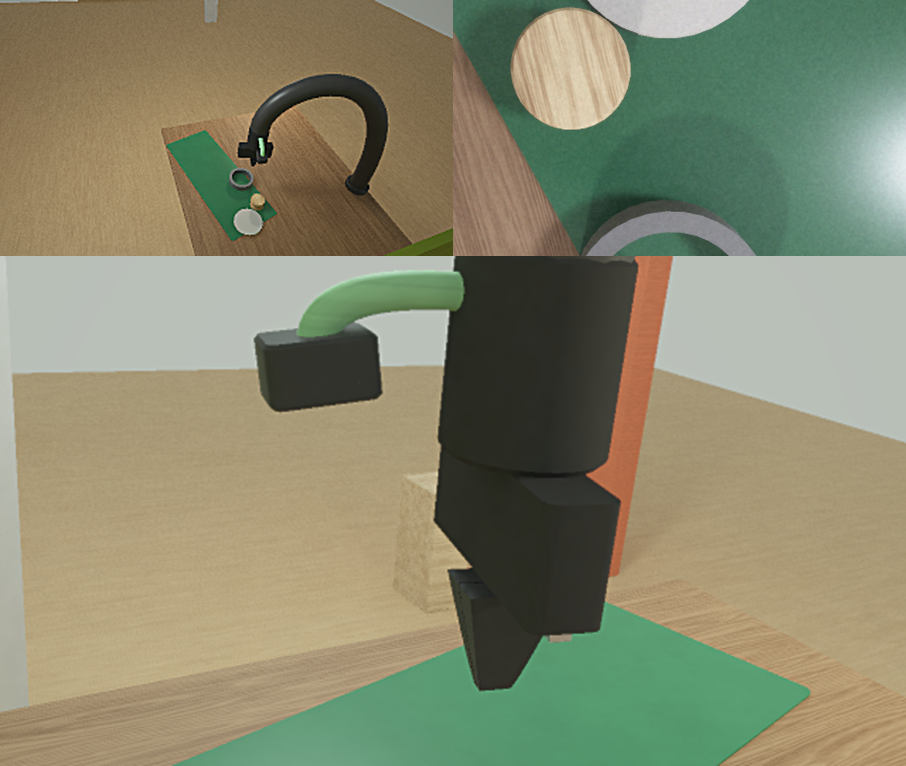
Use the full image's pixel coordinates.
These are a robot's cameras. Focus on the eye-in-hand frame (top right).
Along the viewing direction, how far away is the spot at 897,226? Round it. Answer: Approximately 26 centimetres.
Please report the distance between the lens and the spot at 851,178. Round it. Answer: Around 26 centimetres.
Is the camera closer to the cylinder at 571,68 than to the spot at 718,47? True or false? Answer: True
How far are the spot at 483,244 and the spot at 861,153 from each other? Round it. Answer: About 20 centimetres.
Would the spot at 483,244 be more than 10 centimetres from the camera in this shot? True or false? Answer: True
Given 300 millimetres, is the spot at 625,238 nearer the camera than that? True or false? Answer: True
